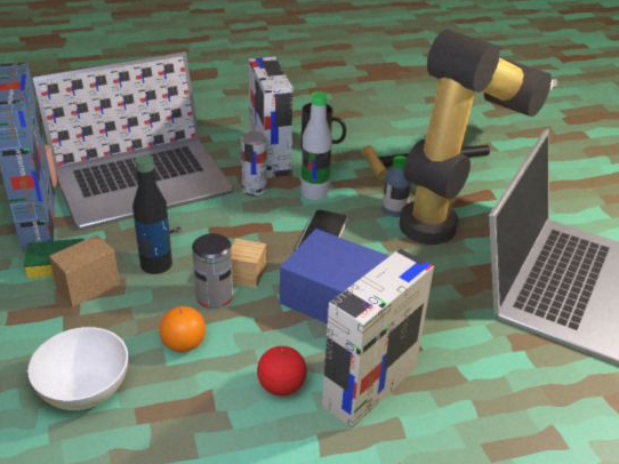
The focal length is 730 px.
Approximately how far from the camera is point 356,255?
128.0 cm

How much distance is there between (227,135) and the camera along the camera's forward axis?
5.775 feet

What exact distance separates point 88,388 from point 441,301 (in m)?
0.619

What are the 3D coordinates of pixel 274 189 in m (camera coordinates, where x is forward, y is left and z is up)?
(1.585, 0.075, 0.093)

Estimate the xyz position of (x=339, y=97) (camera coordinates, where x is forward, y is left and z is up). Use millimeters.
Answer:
(1935, -80, 355)

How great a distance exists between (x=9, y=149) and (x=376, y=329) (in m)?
0.714

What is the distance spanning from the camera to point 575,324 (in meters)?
1.269

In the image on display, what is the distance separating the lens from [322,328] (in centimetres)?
125.6

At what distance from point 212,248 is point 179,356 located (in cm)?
18.3

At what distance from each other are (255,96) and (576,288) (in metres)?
0.760

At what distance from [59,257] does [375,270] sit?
22.16 inches

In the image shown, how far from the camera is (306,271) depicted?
124.1 cm

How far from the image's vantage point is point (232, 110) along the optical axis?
1.861 meters

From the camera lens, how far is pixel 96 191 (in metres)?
1.533

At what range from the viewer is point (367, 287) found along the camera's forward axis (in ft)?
3.348

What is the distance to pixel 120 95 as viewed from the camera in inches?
63.21

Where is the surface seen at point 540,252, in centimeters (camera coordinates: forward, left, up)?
(142.3, -44.4, -3.8)
